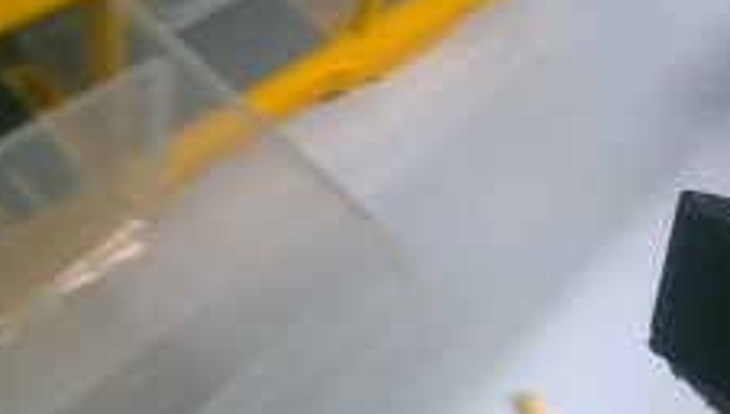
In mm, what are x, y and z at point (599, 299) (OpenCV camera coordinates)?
(85, 34, 281)

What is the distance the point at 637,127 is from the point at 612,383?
5.19 inches

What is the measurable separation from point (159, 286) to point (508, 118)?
17.4 cm

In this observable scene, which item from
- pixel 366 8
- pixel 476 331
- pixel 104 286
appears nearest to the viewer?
pixel 104 286

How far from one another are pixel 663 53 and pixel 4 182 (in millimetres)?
337

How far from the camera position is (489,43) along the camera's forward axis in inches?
13.86

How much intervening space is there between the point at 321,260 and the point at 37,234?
7.2cm

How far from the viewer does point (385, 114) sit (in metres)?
0.308

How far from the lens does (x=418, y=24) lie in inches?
12.24

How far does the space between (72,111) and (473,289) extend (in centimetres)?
16.9

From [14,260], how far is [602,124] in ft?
0.867

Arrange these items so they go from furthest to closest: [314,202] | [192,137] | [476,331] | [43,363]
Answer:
[476,331] > [43,363] > [192,137] > [314,202]

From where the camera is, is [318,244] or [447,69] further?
[447,69]

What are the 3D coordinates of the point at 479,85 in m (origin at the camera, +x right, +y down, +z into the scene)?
(0.051, -0.056, 0.333)

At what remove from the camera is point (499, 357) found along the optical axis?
0.838 ft

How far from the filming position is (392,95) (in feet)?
1.036

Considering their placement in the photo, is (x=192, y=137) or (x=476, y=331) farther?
(x=476, y=331)

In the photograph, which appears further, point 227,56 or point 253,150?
point 227,56

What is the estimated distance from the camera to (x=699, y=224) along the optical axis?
0.087 m

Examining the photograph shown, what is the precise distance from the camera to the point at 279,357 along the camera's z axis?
0.122 metres

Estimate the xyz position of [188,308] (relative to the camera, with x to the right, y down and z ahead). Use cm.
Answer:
(-6.0, 3.5, 23.3)

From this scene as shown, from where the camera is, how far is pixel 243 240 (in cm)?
19.0

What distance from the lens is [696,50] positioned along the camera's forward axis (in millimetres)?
388
